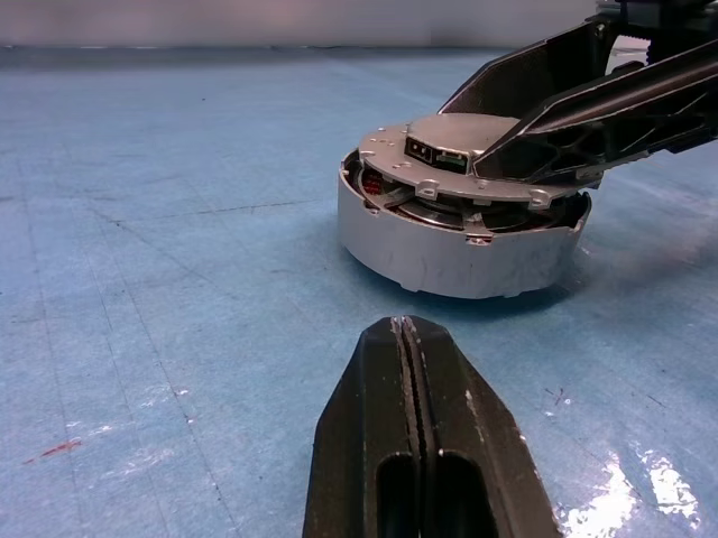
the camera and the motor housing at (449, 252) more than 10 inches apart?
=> No
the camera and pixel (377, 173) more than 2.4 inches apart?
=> Yes
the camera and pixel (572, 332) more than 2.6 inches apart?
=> Yes
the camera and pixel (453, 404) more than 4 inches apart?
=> No
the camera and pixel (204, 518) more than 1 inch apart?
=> Yes
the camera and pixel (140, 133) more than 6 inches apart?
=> Yes
